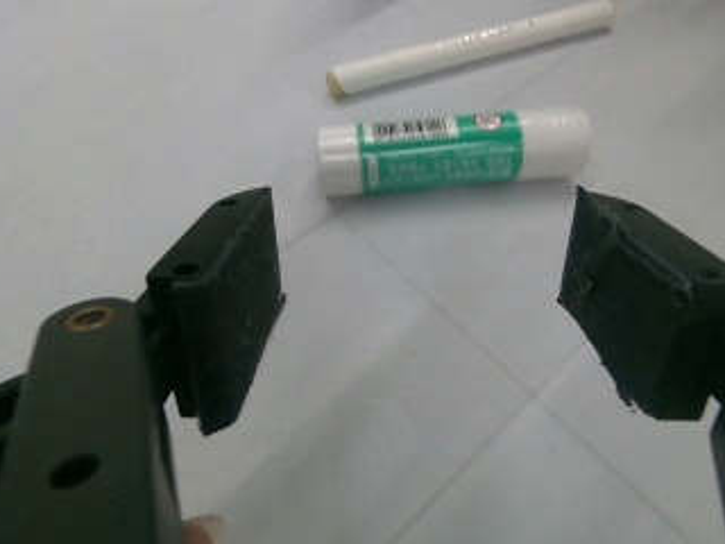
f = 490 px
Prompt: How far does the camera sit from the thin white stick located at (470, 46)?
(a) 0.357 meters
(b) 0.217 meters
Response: (b)

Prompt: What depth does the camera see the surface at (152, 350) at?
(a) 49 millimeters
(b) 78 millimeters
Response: (b)

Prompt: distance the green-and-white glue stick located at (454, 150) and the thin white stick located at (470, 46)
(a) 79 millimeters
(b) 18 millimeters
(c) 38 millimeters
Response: (a)

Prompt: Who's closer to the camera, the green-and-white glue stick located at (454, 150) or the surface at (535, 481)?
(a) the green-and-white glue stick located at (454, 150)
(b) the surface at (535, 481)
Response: (b)

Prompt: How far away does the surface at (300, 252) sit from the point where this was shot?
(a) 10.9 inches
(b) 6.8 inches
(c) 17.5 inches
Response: (b)

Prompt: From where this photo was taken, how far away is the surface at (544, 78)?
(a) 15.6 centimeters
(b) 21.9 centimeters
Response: (b)

